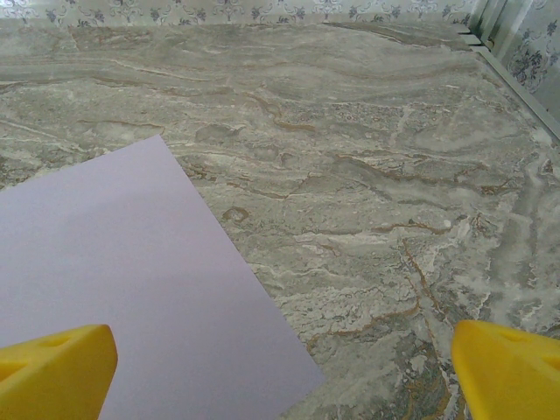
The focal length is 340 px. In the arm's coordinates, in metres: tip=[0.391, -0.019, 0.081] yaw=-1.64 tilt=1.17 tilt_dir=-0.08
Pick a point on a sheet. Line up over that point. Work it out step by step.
Sheet: pixel (131, 289)
Spot straight below the gripper: (283, 398)
Error right in the image ≈ -0.075 m
Error up in the image ≈ 0.050 m
Image right, in the arm's axes = (cos(yaw), sin(yaw)) = (cos(-1.64), sin(-1.64)) = (-0.069, -0.998)
Image up, in the arm's axes = (-sin(yaw), cos(yaw)) = (0.998, -0.069)
Move = error right · image right + error up · image up = -0.075 · (-0.069, -0.998) + 0.050 · (0.998, -0.069) = (0.055, 0.071) m
Goal = tip + move = (0.391, -0.019) + (0.055, 0.071) = (0.446, 0.052) m
Distance to move = √(0.055² + 0.071²) = 0.090 m
Lined up before the move (within 0.02 m)? 0.090 ≥ 0.02, so no
